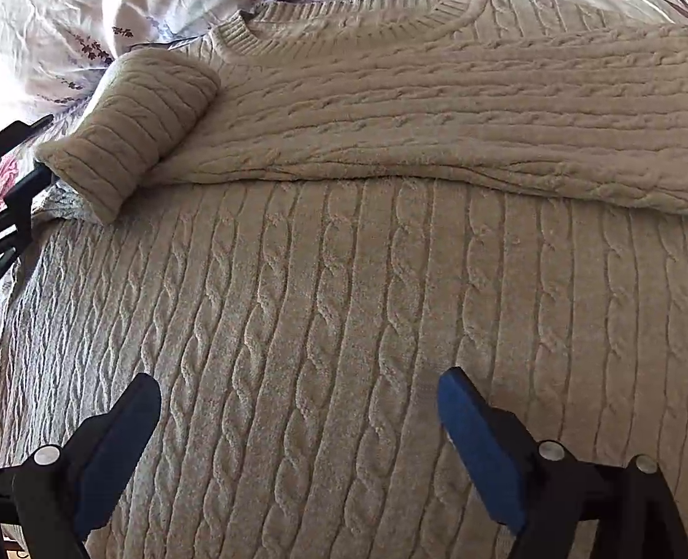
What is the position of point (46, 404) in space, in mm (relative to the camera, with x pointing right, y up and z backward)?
(-174, -77, -166)

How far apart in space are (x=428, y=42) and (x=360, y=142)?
0.094 m

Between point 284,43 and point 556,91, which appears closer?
point 556,91

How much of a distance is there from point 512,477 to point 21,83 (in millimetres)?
523

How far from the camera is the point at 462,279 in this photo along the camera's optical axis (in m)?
0.129

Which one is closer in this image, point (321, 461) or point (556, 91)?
point (321, 461)

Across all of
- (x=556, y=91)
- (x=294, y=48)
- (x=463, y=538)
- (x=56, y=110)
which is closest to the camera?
(x=463, y=538)

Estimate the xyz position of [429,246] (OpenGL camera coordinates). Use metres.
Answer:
(0.031, 0.012, -0.136)

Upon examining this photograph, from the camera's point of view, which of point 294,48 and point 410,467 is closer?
point 410,467

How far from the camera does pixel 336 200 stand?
0.153 metres

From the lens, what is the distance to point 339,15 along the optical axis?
232 millimetres

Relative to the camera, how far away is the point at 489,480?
78mm

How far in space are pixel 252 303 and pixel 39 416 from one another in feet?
0.543

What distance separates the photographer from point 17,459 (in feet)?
0.522

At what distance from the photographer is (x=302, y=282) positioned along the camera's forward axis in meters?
0.146

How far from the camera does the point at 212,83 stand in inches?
8.28

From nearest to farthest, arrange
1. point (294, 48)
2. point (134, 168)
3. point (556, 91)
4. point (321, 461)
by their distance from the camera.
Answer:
point (321, 461)
point (556, 91)
point (134, 168)
point (294, 48)

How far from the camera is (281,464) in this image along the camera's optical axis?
0.120 metres

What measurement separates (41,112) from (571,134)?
20.95 inches

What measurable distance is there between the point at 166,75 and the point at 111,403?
18.9 centimetres

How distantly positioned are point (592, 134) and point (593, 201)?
3.6cm

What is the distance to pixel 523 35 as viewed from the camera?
0.169 meters

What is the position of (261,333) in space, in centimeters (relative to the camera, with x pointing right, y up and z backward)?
(-3.1, -2.1, -14.3)
